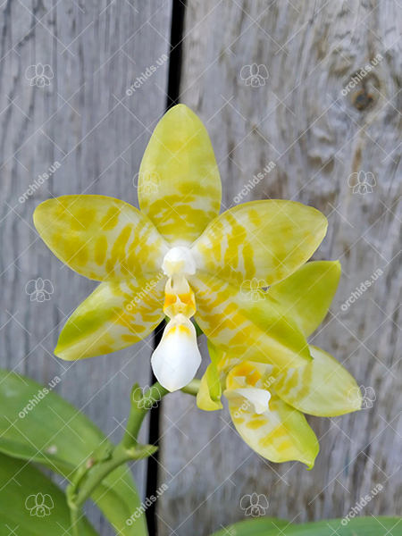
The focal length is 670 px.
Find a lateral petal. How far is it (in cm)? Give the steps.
Position in the image: (259, 240)
Endpoints: (195, 256), (325, 224)
Apparent size = √((325 − 195)² + (256 − 224)²) = 134 px
True size ≈ 2.8 cm
Distance = focal length × true size ÷ apparent size = 670 × 2.8 ÷ 134 = 14.0 cm
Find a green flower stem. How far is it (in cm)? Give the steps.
Position in the image: (120, 453)
Endpoints: (71, 523), (193, 380)
Apparent size = √((193 − 71)² + (523 − 380)²) = 188 px
True size ≈ 4.5 cm
Distance = focal length × true size ÷ apparent size = 670 × 4.5 ÷ 188 = 16.0 cm
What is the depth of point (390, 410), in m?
0.206
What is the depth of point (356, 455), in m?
0.209
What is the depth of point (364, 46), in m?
0.186
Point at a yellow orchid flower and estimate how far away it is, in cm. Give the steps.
Position in the image: (179, 260)
Endpoints: (37, 228), (291, 273)
Apparent size = √((291 − 37)² + (273 − 228)²) = 258 px
True size ≈ 5.6 cm
Distance = focal length × true size ÷ apparent size = 670 × 5.6 ÷ 258 = 14.5 cm
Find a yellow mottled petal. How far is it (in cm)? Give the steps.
Position in the image: (180, 178)
Endpoints: (180, 104), (181, 244)
Apparent size = √((181 − 180)² + (244 − 104)²) = 140 px
True size ≈ 3.0 cm
Distance = focal length × true size ÷ apparent size = 670 × 3.0 ÷ 140 = 14.4 cm
